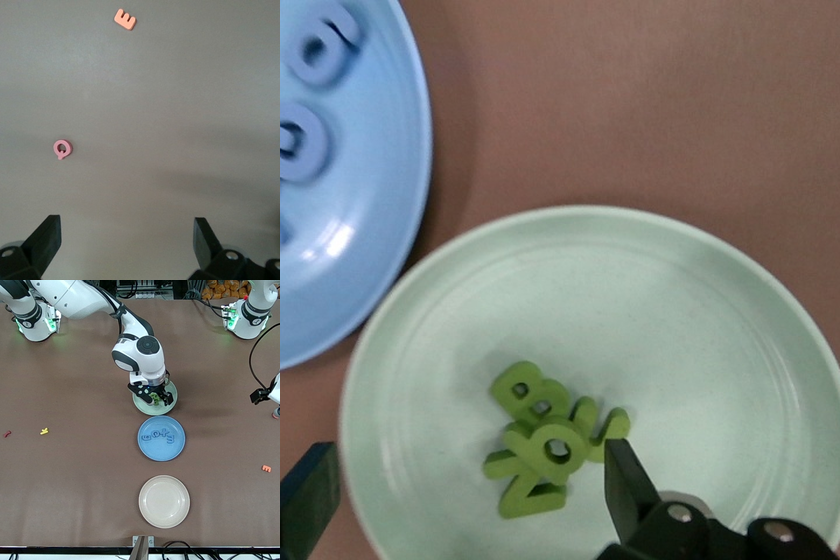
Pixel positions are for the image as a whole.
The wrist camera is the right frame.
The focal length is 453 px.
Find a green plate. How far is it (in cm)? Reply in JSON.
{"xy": [732, 314], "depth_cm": 17.8}
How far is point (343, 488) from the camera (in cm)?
22.8
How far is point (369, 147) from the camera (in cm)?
19.2
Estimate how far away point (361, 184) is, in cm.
19.5
